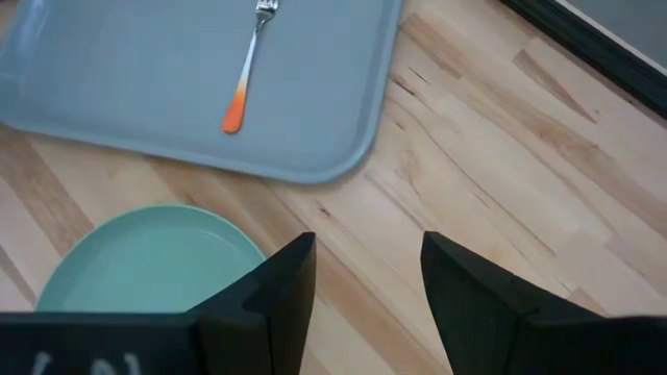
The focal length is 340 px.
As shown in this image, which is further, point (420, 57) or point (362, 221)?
point (420, 57)

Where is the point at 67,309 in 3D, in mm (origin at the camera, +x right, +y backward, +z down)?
(-268, -332, 119)

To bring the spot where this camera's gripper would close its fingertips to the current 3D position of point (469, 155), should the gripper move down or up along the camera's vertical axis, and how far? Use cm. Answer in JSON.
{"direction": "up", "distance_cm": 5.3}

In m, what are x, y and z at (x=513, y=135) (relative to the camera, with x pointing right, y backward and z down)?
(0.177, -0.341, -0.055)

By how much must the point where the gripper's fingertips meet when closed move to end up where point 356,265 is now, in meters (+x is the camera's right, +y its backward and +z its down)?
(0.008, -0.221, 0.055)

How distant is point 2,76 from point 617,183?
68.3 cm

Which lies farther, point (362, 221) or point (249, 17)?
point (249, 17)

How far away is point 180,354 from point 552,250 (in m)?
0.35

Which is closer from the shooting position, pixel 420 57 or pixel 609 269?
pixel 609 269

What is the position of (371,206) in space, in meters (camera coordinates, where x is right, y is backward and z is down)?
(0.034, -0.341, 0.017)

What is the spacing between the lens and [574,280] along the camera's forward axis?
1.006 feet

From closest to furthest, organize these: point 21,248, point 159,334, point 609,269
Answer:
1. point 159,334
2. point 609,269
3. point 21,248

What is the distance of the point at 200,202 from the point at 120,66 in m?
0.20

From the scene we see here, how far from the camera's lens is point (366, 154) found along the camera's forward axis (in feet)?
1.16

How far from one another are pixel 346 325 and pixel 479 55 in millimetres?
311

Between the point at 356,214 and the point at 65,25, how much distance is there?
1.456 ft

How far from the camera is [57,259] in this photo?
0.36 m

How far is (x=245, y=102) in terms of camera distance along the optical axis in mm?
377

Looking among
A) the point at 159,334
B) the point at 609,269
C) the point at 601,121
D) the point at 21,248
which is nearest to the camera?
the point at 159,334

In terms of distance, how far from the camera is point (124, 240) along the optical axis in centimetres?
34.5

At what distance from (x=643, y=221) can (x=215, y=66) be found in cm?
46.7

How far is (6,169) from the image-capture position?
39.2 centimetres

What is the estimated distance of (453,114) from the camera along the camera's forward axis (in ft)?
1.16

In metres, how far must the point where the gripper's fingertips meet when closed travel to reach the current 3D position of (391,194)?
0.24

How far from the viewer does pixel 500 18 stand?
14.54 inches

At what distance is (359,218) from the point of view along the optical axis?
0.34 m

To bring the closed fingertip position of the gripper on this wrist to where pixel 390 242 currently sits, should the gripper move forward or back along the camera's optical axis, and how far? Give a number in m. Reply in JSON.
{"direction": "forward", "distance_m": 0.222}
